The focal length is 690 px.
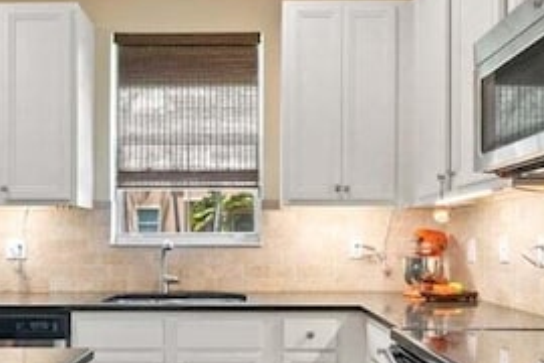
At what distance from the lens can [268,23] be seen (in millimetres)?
3770

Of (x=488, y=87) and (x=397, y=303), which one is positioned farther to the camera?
(x=397, y=303)

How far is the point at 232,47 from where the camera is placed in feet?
12.4

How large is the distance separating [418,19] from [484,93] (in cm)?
127

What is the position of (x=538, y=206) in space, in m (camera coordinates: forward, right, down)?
(2.62, 0.99, 0.10)

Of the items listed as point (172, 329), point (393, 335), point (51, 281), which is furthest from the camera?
point (51, 281)

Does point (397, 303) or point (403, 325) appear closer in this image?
point (403, 325)

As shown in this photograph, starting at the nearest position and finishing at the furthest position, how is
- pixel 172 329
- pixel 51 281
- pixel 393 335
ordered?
1. pixel 393 335
2. pixel 172 329
3. pixel 51 281

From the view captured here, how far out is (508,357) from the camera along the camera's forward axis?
160cm

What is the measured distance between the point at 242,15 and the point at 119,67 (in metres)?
0.72

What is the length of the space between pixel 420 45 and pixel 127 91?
1.55 meters

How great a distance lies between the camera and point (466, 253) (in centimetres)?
343

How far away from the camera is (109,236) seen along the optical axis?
3669 millimetres

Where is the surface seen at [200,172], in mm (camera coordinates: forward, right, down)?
(3716, -390, -43)

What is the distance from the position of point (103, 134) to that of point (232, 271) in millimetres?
1011

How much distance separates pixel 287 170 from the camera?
3.41 m

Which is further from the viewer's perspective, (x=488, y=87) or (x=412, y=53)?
(x=412, y=53)

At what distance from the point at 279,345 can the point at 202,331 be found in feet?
1.16

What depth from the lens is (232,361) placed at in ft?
9.99

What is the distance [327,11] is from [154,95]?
3.35ft

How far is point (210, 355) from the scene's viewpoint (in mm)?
3043

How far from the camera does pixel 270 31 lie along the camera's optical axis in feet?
12.4

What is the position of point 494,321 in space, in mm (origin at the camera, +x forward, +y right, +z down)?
(2370, 764, 485)
